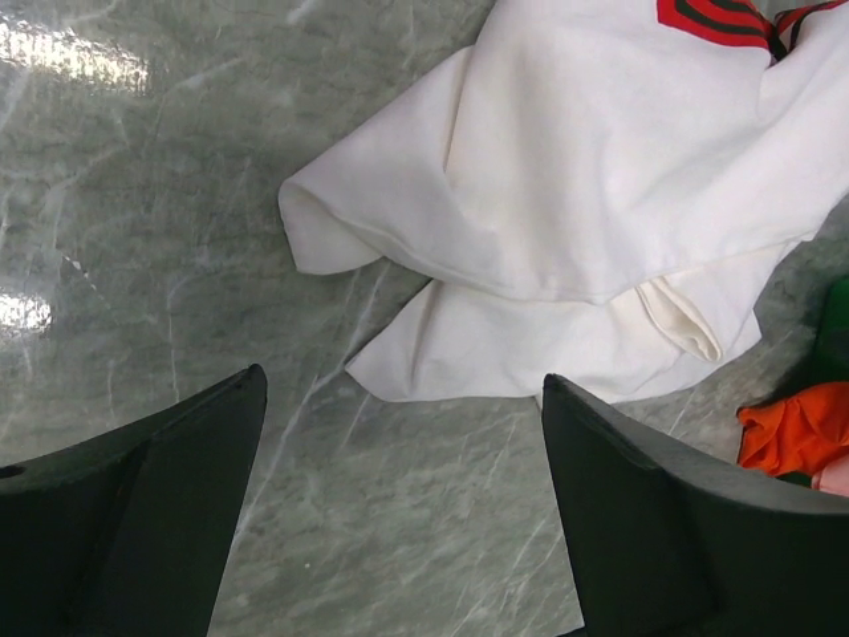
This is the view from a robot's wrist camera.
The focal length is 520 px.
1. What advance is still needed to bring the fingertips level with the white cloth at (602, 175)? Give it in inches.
Around 4.2 in
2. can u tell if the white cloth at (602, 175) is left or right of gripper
Right
